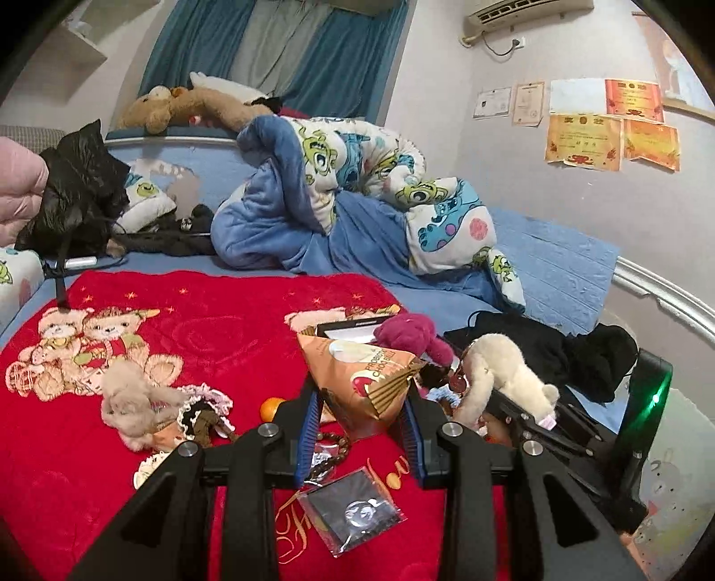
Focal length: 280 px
quick q: pixel (548, 155) farther from cam than pixel (390, 122)? (Y/N) N
quick q: pixel (400, 153) farther from cam than pixel (354, 249)? (Y/N) Y
quick q: pixel (317, 148) farther from cam than pixel (330, 426)? (Y/N) Y
Could you work out the distance between pixel (354, 249) and pixel (317, 148)? 370mm
How far does pixel (354, 176) lie from the point of view of this shot? 1029mm
Roughly how far is pixel (354, 176) from pixel (400, 153) in the actual scene? 276mm
